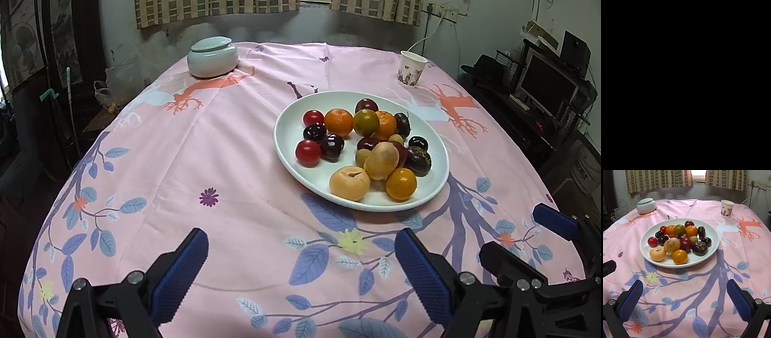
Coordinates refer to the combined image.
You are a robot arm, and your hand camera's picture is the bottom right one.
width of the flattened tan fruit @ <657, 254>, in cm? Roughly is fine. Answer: 4 centimetres
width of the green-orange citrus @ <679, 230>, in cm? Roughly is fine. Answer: 4 centimetres
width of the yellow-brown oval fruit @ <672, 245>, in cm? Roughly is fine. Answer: 5 centimetres
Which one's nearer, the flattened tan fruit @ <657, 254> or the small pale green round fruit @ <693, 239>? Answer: the flattened tan fruit
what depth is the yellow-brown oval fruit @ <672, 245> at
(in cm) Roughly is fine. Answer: 25 centimetres
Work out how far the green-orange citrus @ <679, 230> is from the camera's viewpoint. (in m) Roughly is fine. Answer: 0.31 metres
